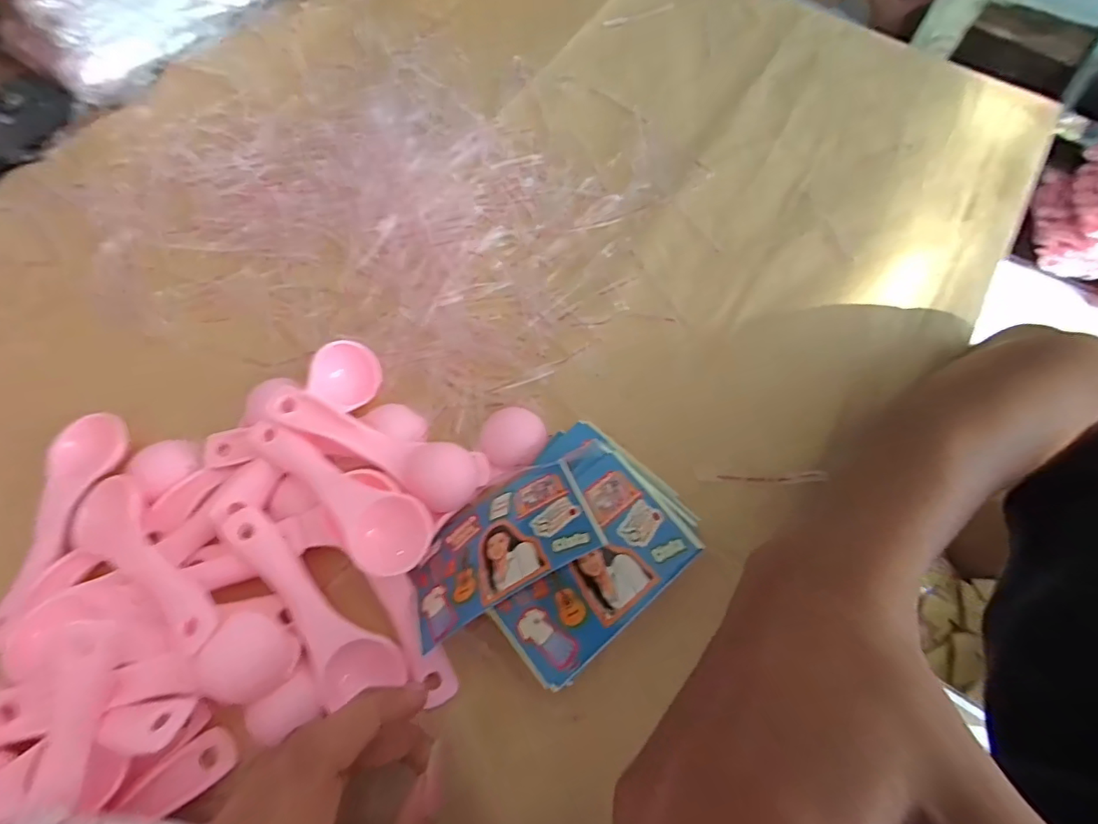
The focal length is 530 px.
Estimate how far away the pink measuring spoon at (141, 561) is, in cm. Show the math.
Opposite edges: (85, 496), (216, 627)
Real size across the line of sight ≈ 8.3 cm
Size in the image = √((216 − 85)² + (627 − 496)²) = 185 px
Distance from the camera = focal length × real size / size in the image = 530 × 8.3 / 185 = 23.8 cm
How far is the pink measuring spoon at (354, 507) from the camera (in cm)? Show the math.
Opposite edges: (264, 422), (401, 573)
Real size across the line of sight ≈ 9.7 cm
Size in the image = √((401 − 264)² + (573 − 422)²) = 204 px
Distance from the camera = focal length × real size / size in the image = 530 × 9.7 / 204 = 25.2 cm
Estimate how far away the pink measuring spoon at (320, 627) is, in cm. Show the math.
Opposite edges: (249, 506), (363, 691)
Real size across the line of sight ≈ 9.8 cm
Size in the image = √((363 − 249)² + (691 − 506)²) = 217 px
Distance from the camera = focal length × real size / size in the image = 530 × 9.8 / 217 = 23.9 cm
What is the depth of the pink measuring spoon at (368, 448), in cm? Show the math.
Opposite edges: (274, 393), (467, 501)
Real size across the line of sight ≈ 11.4 cm
Size in the image = √((467 − 274)² + (501 − 393)²) = 221 px
Distance from the camera = focal length × real size / size in the image = 530 × 11.4 / 221 = 27.3 cm
